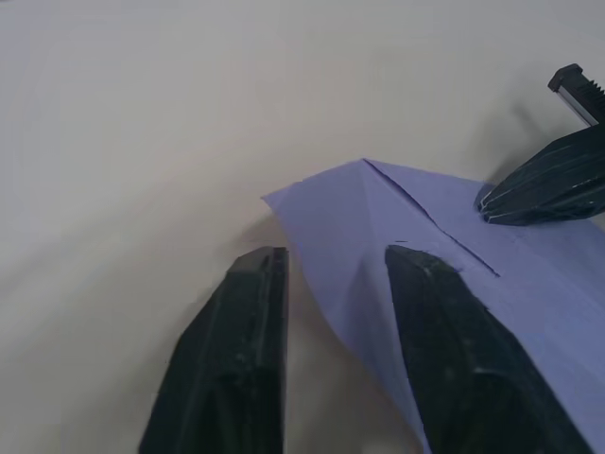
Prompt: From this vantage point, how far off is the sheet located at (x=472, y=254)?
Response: 0.137 metres.

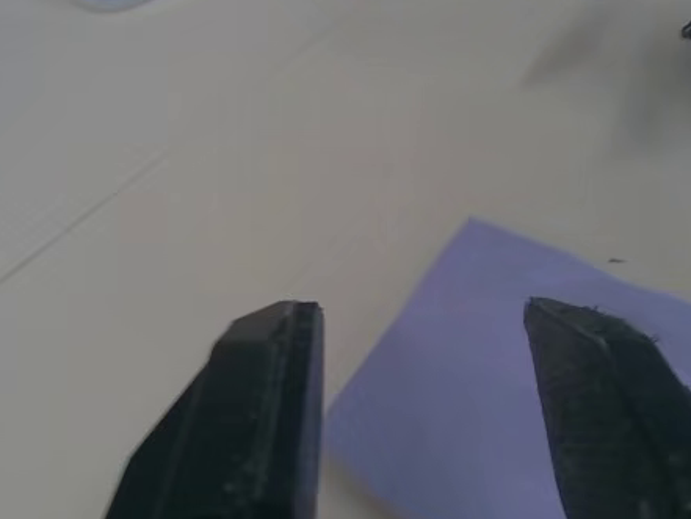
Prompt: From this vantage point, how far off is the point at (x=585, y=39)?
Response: 0.377 metres.

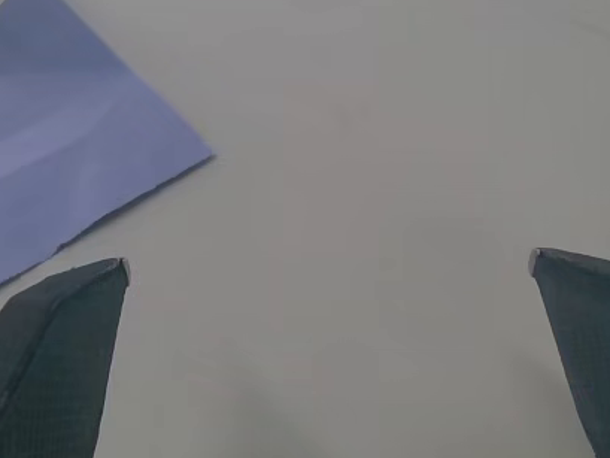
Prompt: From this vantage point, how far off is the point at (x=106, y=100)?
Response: 0.207 metres.

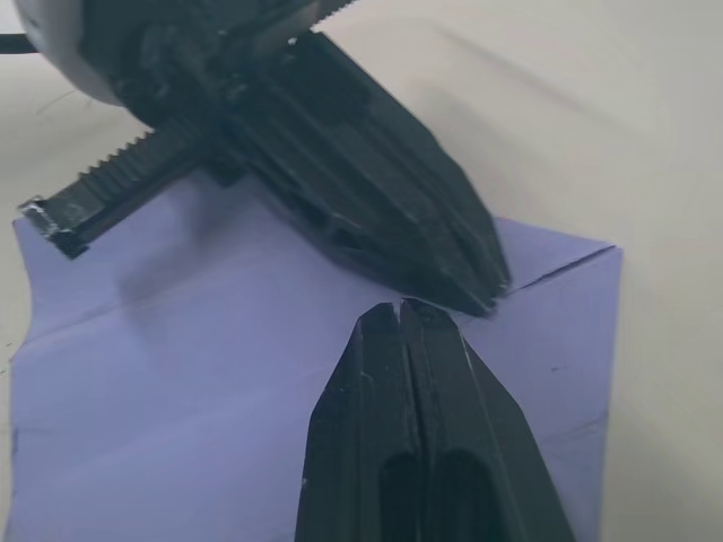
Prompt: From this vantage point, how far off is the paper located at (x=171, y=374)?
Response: 0.101 metres.

